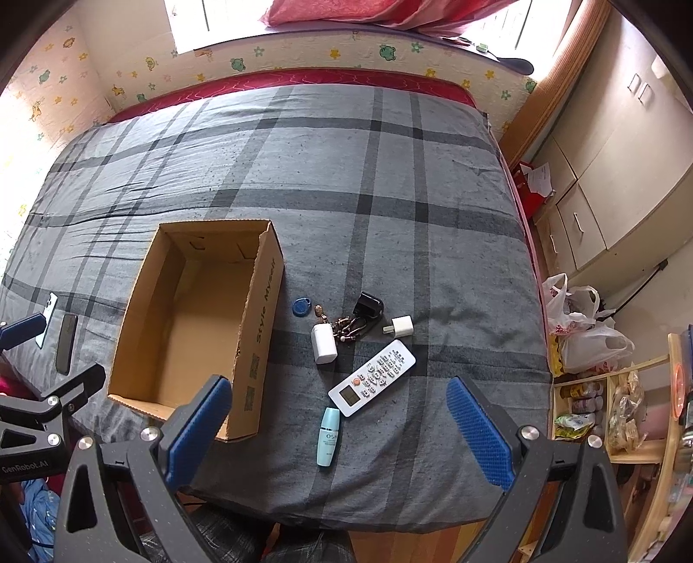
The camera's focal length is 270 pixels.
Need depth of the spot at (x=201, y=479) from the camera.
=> About 31 cm.
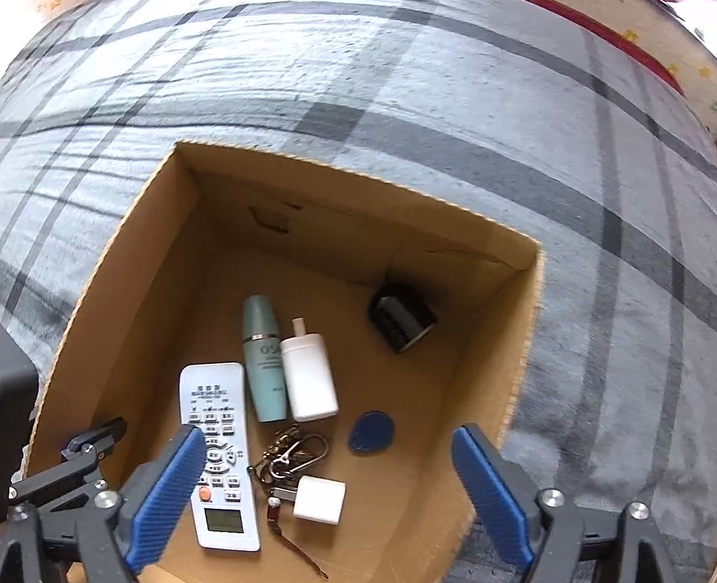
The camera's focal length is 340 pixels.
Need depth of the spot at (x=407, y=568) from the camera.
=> About 13 cm.
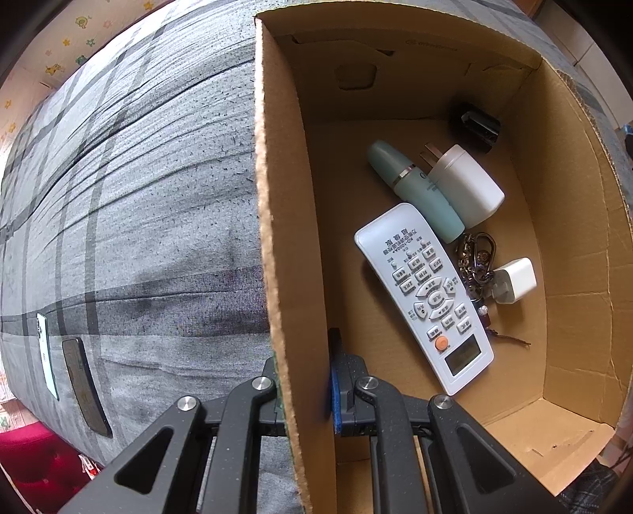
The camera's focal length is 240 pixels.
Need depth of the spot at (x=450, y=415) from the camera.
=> About 6 cm.
